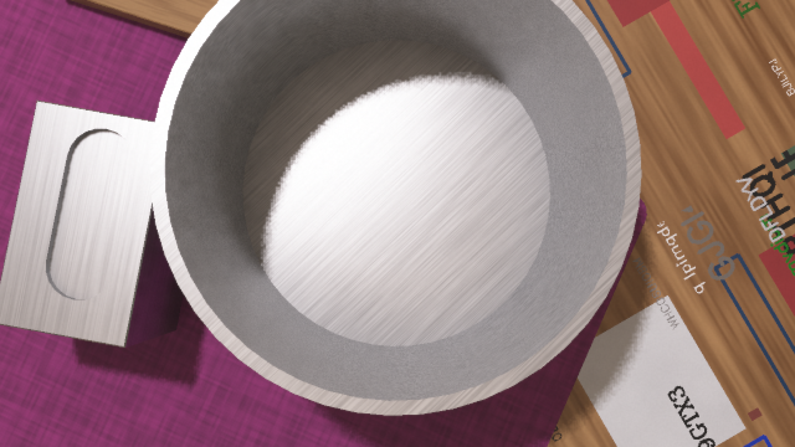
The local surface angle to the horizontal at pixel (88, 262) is 0°.
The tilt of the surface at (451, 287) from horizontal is 0°.
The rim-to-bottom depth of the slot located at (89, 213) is 0.3cm.
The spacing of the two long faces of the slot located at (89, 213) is 2.4cm.
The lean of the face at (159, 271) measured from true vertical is 0°.
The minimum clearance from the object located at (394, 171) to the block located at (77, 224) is 0.7cm.
